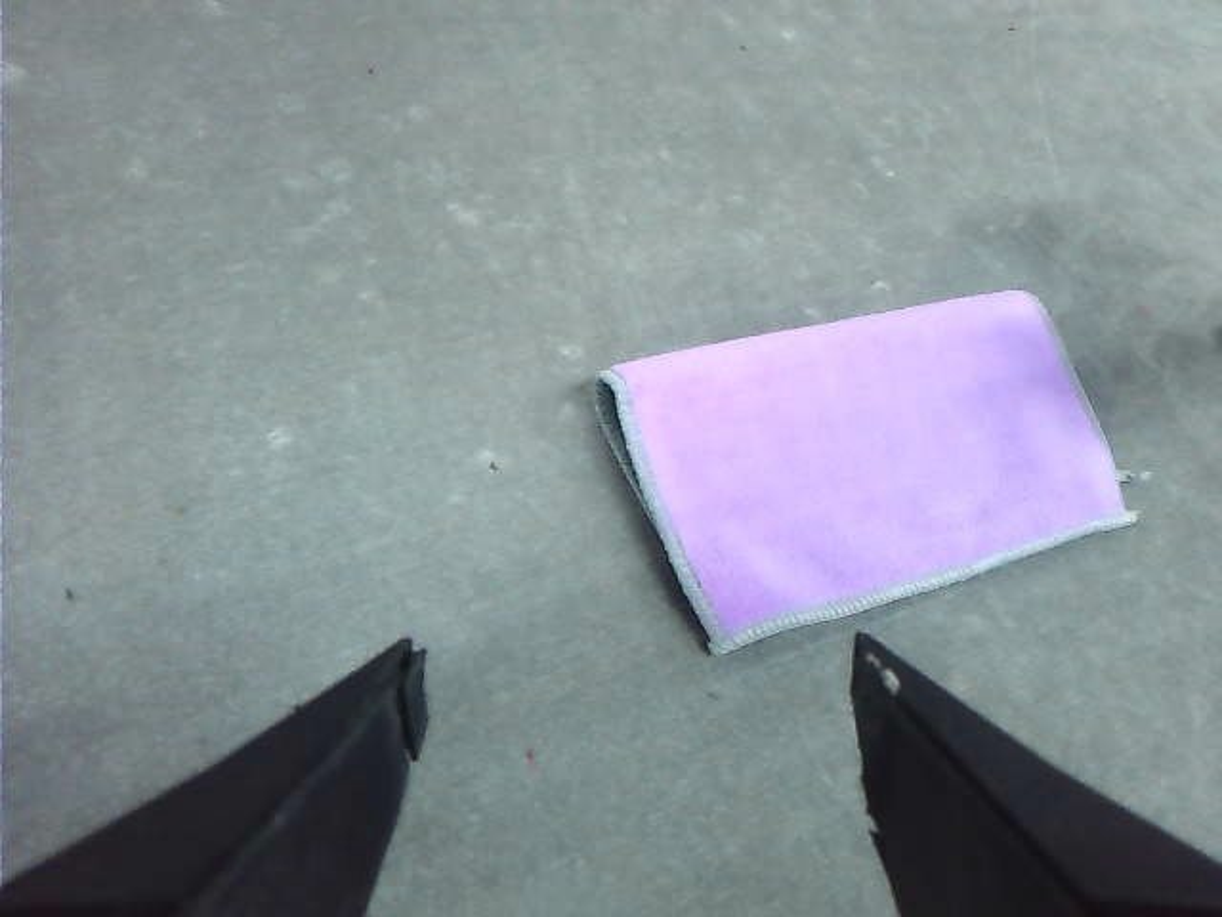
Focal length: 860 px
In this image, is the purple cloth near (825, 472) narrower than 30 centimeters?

Yes

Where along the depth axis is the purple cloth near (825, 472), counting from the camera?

It's about 372 millimeters away.

